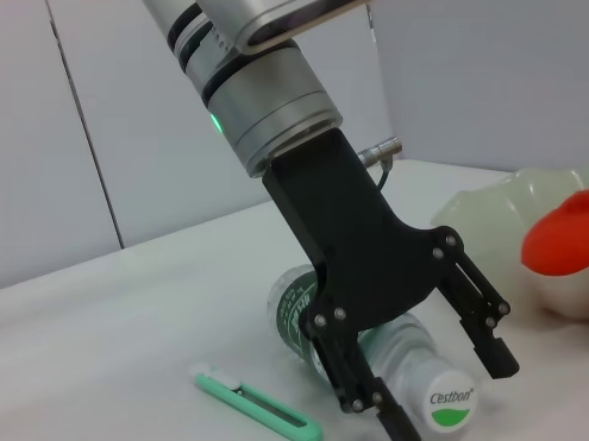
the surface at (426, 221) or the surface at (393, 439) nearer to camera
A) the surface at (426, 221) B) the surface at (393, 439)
B
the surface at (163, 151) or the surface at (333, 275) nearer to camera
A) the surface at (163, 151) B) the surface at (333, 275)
B
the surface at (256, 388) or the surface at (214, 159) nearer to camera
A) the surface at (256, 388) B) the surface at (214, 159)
A
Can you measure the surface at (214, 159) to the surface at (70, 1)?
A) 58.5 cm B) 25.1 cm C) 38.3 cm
B
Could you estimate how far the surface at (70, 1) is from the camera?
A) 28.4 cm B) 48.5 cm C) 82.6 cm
C
